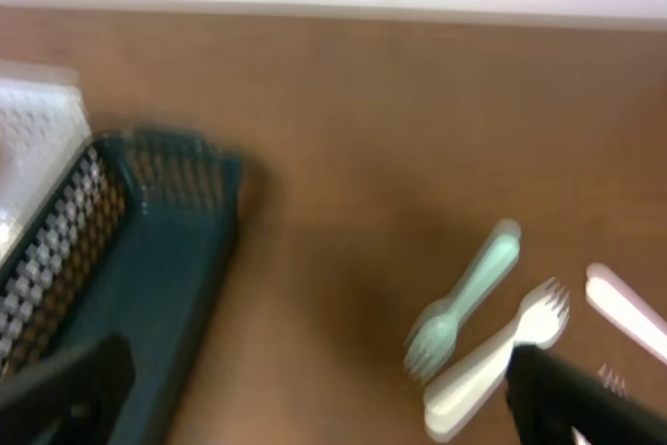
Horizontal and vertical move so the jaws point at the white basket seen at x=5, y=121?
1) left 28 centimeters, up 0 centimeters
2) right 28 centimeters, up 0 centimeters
1)
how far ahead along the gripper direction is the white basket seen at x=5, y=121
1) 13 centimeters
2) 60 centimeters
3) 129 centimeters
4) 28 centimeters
4)
